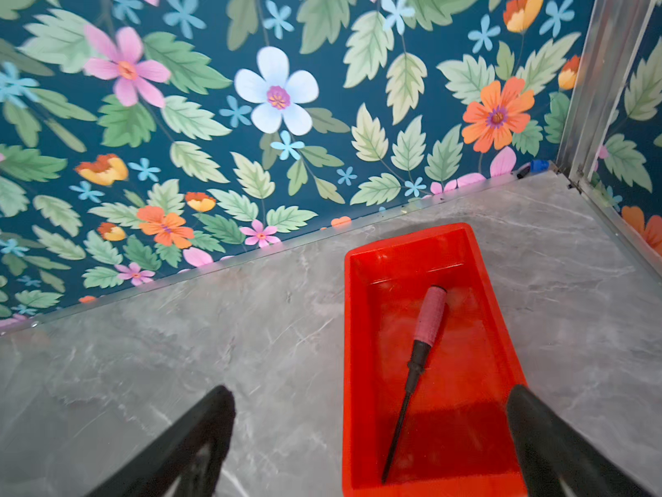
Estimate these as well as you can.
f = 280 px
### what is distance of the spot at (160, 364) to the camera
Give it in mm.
397

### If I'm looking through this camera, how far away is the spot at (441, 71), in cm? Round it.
29

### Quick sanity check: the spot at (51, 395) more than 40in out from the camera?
nope

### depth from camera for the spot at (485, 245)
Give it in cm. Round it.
31

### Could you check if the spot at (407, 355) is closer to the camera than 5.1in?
nope

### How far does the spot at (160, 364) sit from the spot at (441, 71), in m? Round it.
0.48

